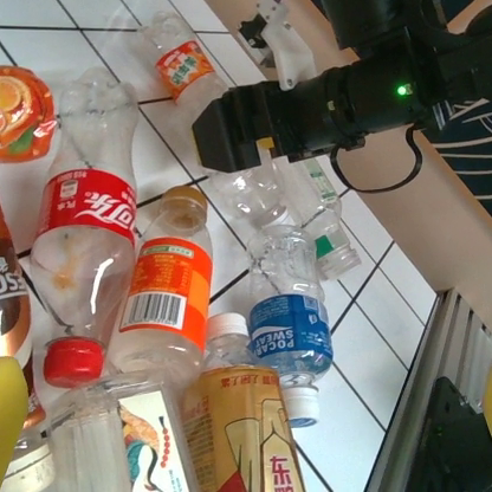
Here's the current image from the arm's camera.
which way to nudge the arm for the brown cap, left or right Answer: left
How much lateral travel brings the tool tip in line with the orange label @ <168, 299>? Answer: left: 51 mm
How far does the blue-labelled bottle @ <289, 327> sit to either side of the jaws? Answer: right: 28 mm
How far must you still advance to be level with the brown cap? Answer: 274 mm
Would the orange label @ <168, 299> remain out ahead of the end effector after it moves 390 mm forward? Write 1 for yes and 0 for no. Answer: 0
